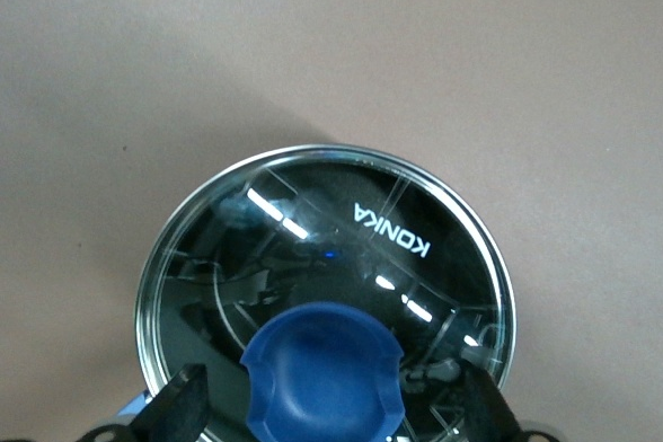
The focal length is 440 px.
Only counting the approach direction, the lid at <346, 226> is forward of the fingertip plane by 3.3 centimeters.
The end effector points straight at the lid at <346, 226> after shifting 0.3 centimeters to the right and 6.0 centimeters up.
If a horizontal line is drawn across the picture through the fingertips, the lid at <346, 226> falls above it.
